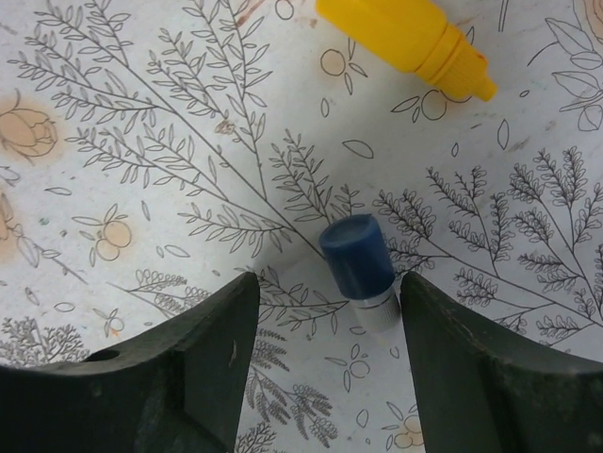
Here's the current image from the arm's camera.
1. With y measured upward from the image's bottom edge, which of the yellow tube or the blue cap seen at (350,240) comes first when sorting by y descending?
The yellow tube.
2. In a 1x2 grid whose cells are indexed by increasing x, which cell contains the yellow tube, column 1 or column 0?
Column 1.
